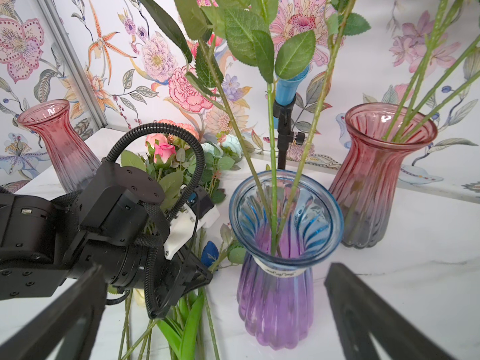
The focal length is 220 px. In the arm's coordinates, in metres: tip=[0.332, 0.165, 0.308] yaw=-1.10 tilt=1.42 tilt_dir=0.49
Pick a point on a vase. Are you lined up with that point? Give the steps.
Vase: pixel (316, 219)
Where the gripper would land, going straight down: below the picture
Offset right in the picture: about 0.089 m
Offset up in the picture: about 0.097 m
Picture right, in the arm's axes = (cos(yaw), sin(yaw)) = (cos(-1.10), sin(-1.10)) = (0.454, -0.891)
Picture up, in the arm's axes = (-sin(yaw), cos(yaw)) = (0.891, 0.454)
Move = offset right * picture right + offset up * picture up = 0.089 * (0.454, -0.891) + 0.097 * (0.891, 0.454) = (0.127, -0.035) m
Goal = tip + move = (0.332, 0.165) + (0.127, -0.035) = (0.459, 0.130) m
Distance to move = sqrt(0.127^2 + (-0.035)^2) = 0.132 m
Lined up (within 0.02 m)? 0.132 >= 0.02, so no
